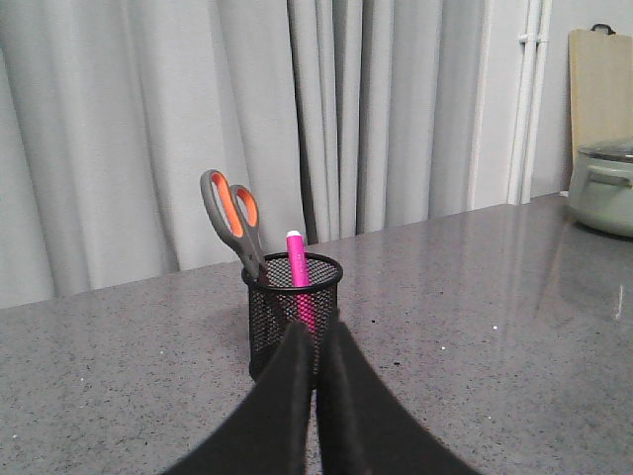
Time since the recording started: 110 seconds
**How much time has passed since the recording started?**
110 seconds have passed since the recording started.

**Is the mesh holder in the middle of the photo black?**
Yes, it is black.

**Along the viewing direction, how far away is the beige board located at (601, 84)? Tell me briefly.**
The range from the camera to the beige board located at (601, 84) is 116.3cm.

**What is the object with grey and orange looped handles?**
It is a pair of scissors.

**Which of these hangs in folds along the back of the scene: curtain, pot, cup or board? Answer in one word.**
Curtain

